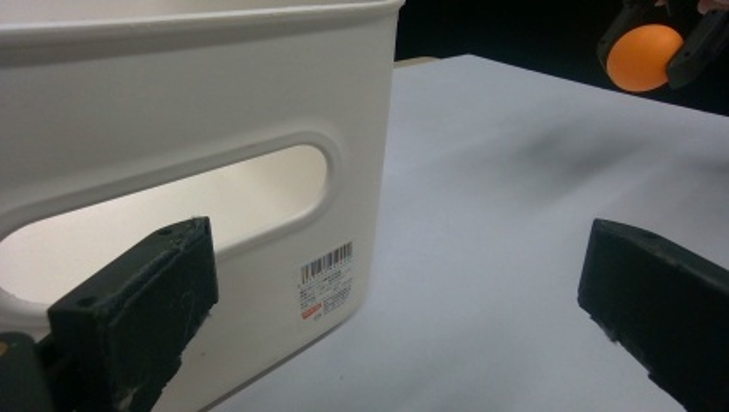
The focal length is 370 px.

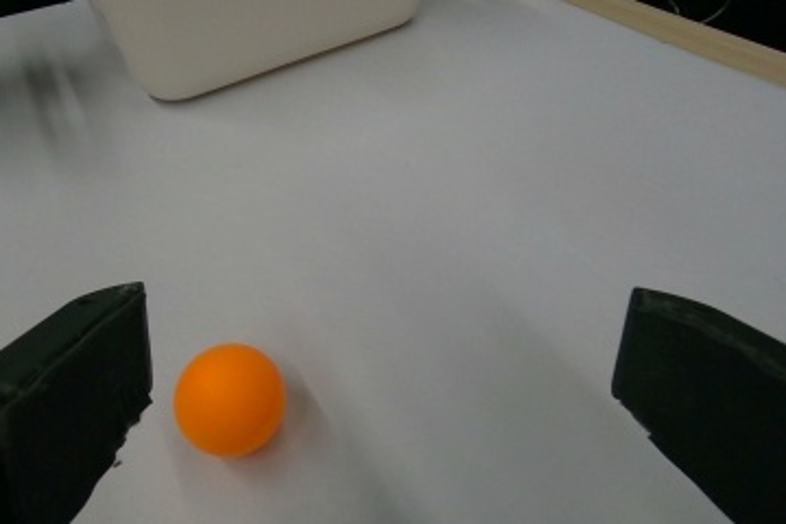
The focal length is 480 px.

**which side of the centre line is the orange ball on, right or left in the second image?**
left

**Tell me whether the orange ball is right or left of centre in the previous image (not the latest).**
right

